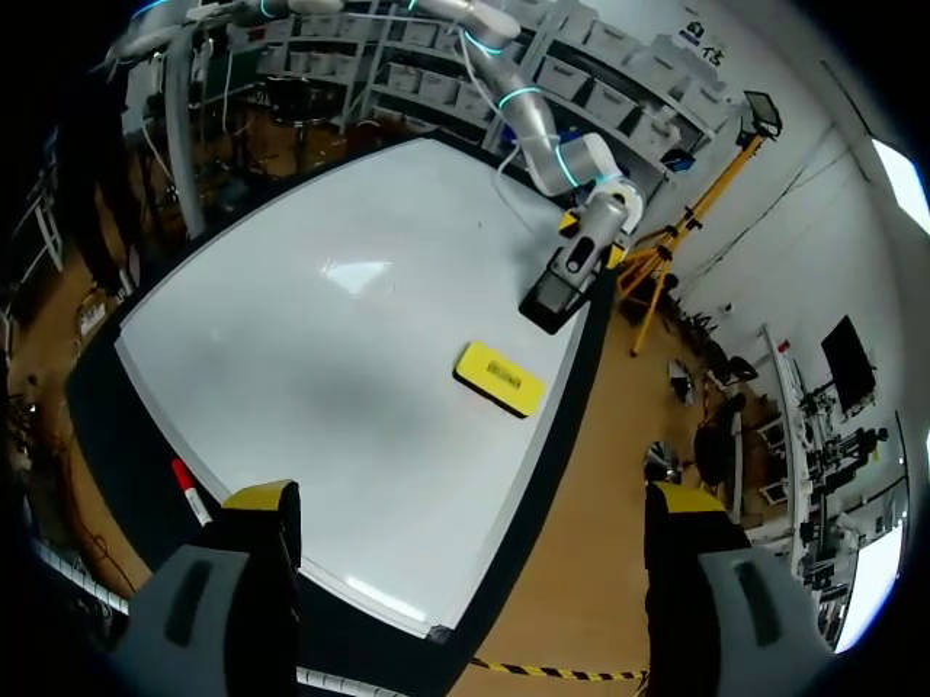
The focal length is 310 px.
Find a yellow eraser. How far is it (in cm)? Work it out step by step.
Location: (486, 371)
Opposite edges: (463, 356), (539, 404)
Size in the image = √((539 − 463)² + (404 − 356)²) = 90 px
Real size ≈ 11.0 cm
Depth = focal length × real size ÷ size in the image = 310 × 11.0 ÷ 90 = 37.9 cm
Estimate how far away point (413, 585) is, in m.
0.237
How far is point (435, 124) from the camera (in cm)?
182.5
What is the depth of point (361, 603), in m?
0.209
